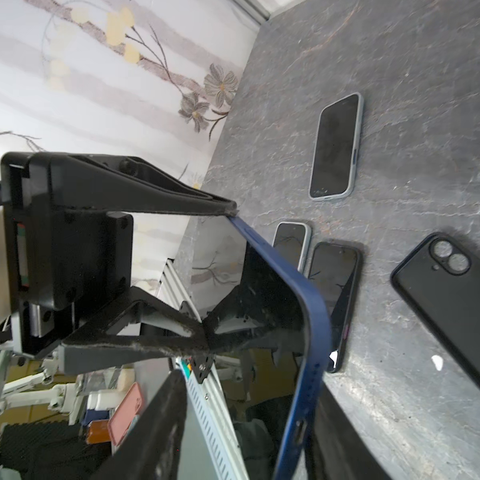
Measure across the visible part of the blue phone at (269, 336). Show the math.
Real size ≈ 8.6 cm
Edges: (233, 217), (303, 443)
Apparent size = √((303 - 233)² + (443 - 217)²) = 237 px
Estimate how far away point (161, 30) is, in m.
0.691
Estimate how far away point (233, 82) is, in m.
0.814
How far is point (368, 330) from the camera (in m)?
0.316
